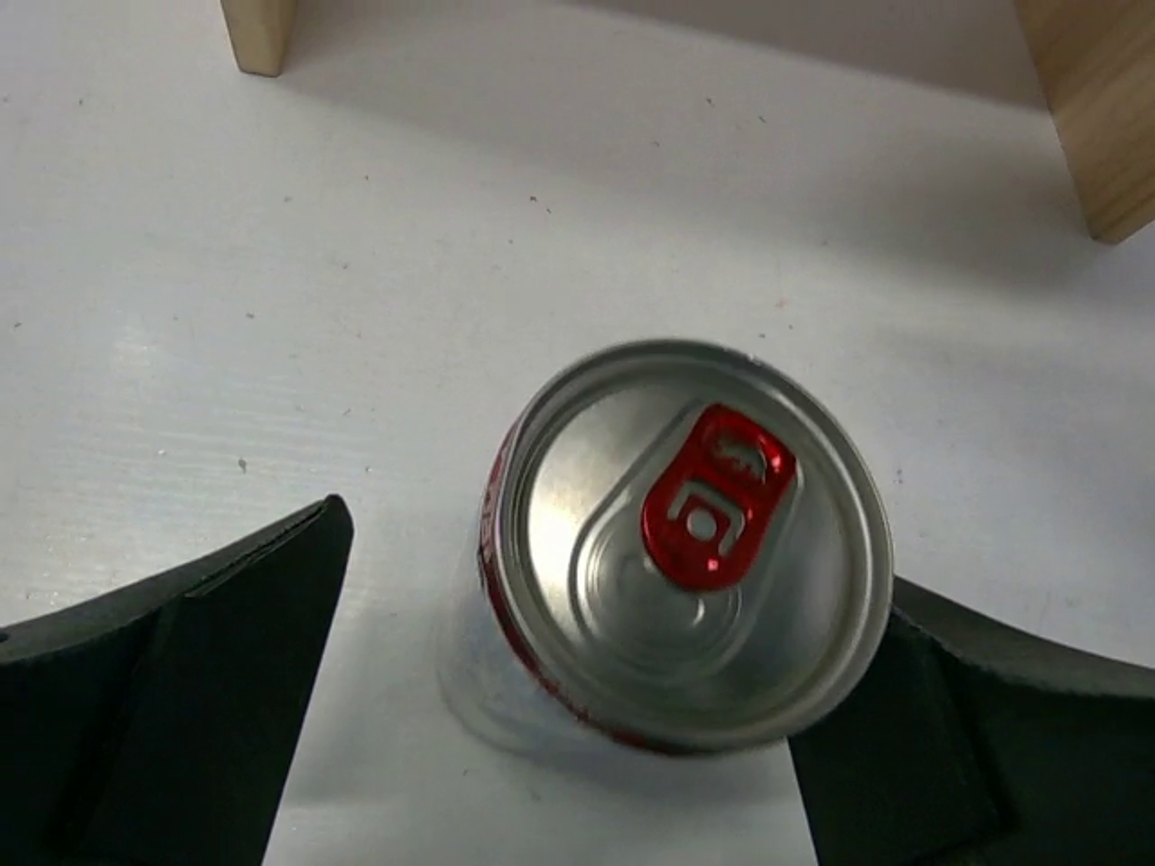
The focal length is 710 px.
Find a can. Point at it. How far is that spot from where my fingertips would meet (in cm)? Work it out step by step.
Where the fingertips would meet: pixel (546, 521), depth ≈ 14.9 cm
Can: pixel (683, 567), depth ≈ 8.1 cm
Forward = object depth − fingertip depth = 8.1 − 14.9 = -6.8 cm
Right of the fingertips ≈ 1.8 cm
Down from the fingertips ≈ -0.3 cm
Straight-line distance = √(forward² + right² + down²) = √((-6.8)² + 1.8² + (-0.3)²) = 7.0 cm
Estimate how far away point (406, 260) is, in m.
0.245
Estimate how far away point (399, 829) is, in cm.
18.0
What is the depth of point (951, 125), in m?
0.343
